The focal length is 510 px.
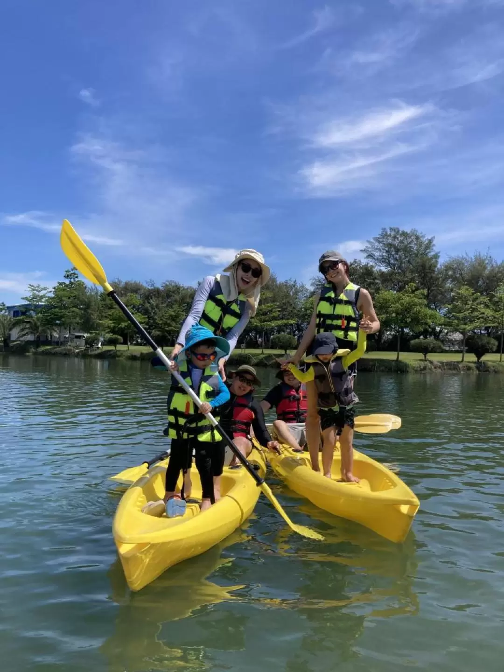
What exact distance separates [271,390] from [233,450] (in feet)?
9.13

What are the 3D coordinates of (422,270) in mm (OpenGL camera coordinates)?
(15858, 6096, -47375)

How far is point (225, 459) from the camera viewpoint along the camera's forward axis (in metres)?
5.95

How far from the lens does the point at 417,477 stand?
6.47 m

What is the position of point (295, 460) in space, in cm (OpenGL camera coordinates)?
(48, -138, -566)

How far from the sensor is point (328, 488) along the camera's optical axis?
4645 millimetres

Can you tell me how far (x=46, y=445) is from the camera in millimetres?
8117

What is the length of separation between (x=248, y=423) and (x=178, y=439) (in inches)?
75.2

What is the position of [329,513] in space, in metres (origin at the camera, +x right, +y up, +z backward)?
(0.75, -1.72, -4.96)

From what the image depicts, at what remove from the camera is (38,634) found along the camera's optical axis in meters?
2.88

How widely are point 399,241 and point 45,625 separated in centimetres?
5086

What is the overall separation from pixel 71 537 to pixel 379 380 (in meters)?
20.8

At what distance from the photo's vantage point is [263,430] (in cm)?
604

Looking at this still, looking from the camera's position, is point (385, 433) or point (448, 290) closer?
point (385, 433)

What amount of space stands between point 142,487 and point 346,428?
1967 mm

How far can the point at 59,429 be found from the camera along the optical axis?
31.5 ft

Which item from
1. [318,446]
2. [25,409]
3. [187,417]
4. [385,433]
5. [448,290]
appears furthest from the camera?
[448,290]

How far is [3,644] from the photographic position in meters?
2.79

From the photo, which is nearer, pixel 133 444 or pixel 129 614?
pixel 129 614

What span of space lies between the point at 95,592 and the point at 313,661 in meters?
1.51

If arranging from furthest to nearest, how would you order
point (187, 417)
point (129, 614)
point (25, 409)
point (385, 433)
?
point (25, 409) → point (385, 433) → point (187, 417) → point (129, 614)

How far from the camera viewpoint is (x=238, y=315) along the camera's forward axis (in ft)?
16.4

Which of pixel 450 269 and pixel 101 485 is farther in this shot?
pixel 450 269
